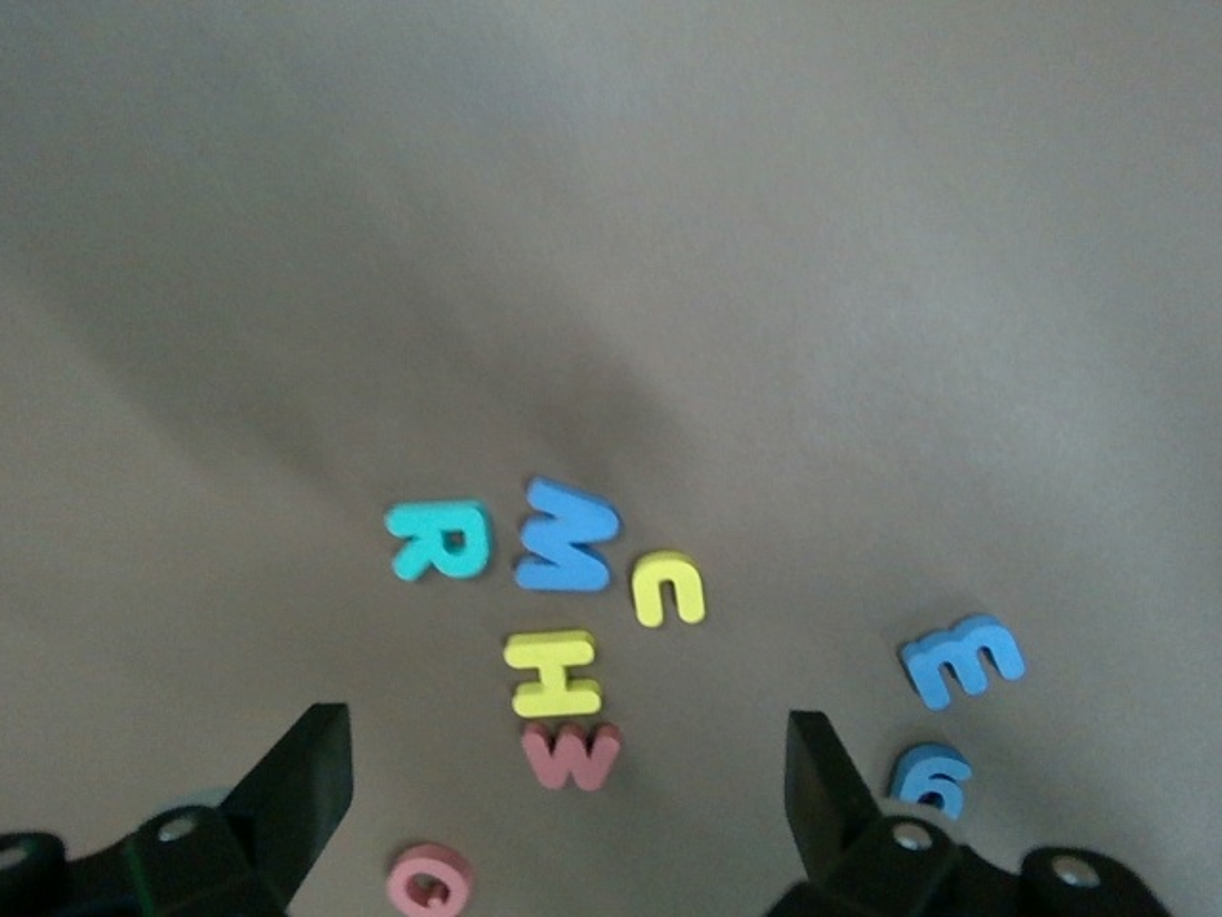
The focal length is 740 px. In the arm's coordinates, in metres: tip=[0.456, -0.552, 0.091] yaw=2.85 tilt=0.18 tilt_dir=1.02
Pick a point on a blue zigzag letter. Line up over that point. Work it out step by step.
Blue zigzag letter: at (583, 516)
Going straight down, the gripper lands at: (599, 578)
Error right in the image: about -0.005 m
Error up in the image: about 0.023 m
Image right, in the arm's axes = (cos(yaw), sin(yaw)) = (cos(2.85), sin(2.85)) = (-0.958, 0.287)
Image up, in the arm's axes = (-sin(yaw), cos(yaw)) = (-0.287, -0.958)
Move = error right * image right + error up * image up = -0.005 * (-0.958, 0.287) + 0.023 * (-0.287, -0.958) = (-0.002, -0.023) m
Target = tip + move = (0.456, -0.552) + (-0.002, -0.023) = (0.454, -0.575) m
Length of the move = sqrt((-0.002)^2 + (-0.023)^2) = 0.023 m
Lined up before the move (within 0.02 m)? 0.023 >= 0.02, so no
